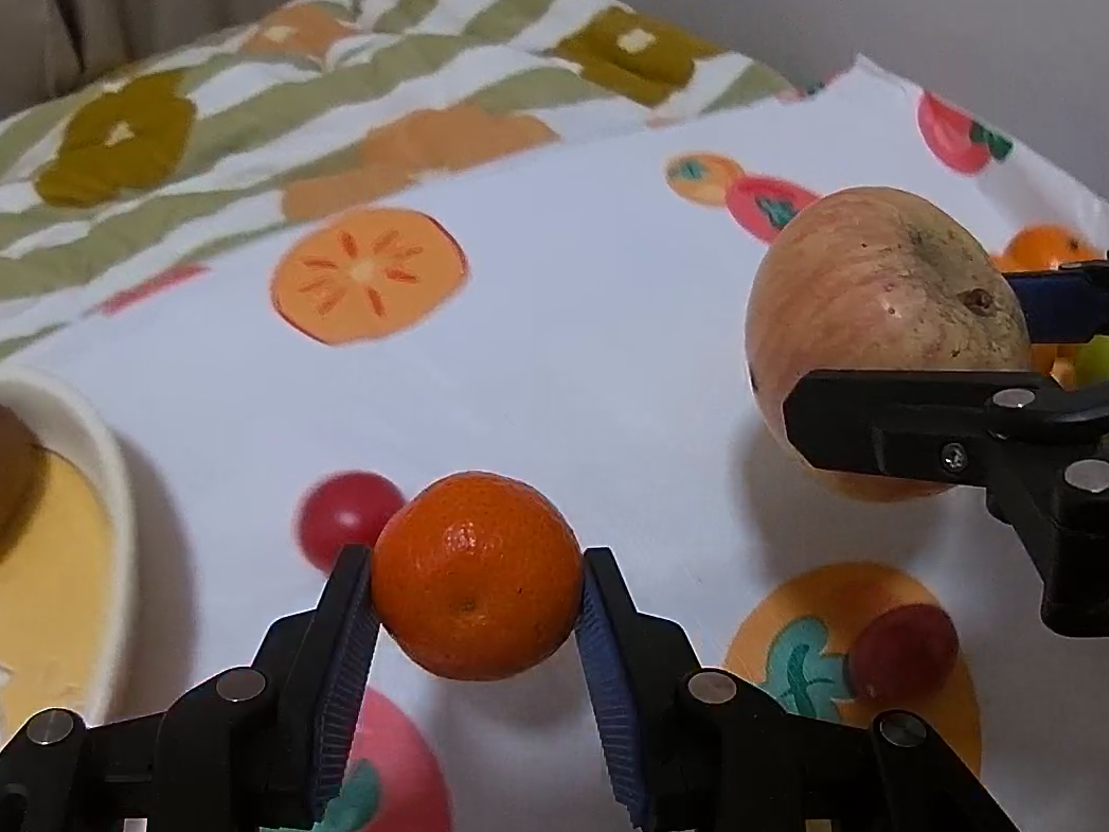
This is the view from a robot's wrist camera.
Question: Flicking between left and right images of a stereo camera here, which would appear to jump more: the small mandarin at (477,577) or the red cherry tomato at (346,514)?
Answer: the small mandarin

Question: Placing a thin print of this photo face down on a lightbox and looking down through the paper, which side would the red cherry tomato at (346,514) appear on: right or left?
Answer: right

